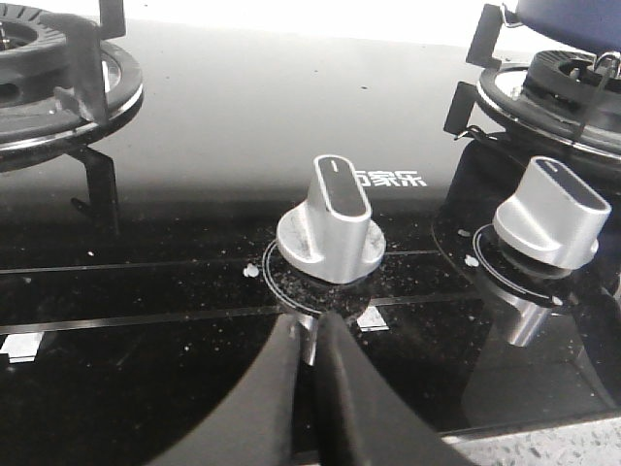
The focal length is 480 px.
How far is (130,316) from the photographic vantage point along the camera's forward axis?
0.161m

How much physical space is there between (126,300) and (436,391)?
0.108 m

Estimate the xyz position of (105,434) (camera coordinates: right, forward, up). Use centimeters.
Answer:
(-5.4, 12.7, -5.8)

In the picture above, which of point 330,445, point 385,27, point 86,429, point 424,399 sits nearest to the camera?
point 330,445

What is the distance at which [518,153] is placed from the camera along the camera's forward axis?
0.310 meters

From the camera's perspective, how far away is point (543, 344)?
0.177 m

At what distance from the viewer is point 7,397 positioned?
0.132m

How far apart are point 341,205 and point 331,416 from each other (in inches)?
3.66

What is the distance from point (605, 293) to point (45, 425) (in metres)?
0.213

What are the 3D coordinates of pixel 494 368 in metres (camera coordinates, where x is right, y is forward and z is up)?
(0.062, 0.164, -0.053)

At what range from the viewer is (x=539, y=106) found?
35.4cm

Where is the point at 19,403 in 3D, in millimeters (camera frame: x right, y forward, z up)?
(-79, 131, -52)

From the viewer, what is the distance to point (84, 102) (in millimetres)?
242

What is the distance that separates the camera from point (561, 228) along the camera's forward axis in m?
0.190

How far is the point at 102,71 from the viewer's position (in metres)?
0.229

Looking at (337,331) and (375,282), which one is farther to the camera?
(375,282)

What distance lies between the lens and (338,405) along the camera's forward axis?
0.248 feet

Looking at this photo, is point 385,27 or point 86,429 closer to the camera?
point 86,429

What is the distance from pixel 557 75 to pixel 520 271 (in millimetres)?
216

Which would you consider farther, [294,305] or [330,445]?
[294,305]

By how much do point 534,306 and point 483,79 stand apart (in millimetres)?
255

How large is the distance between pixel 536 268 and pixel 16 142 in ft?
0.817

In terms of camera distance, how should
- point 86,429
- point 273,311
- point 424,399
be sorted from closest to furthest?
point 86,429 → point 424,399 → point 273,311
